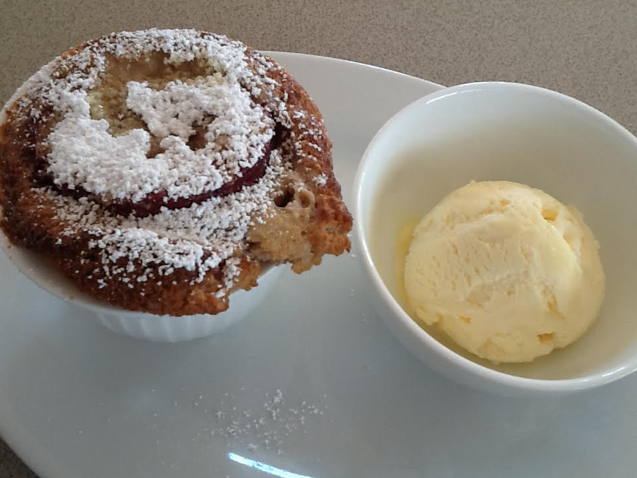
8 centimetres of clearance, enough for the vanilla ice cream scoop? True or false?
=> True.
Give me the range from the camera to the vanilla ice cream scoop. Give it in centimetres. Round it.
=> 24
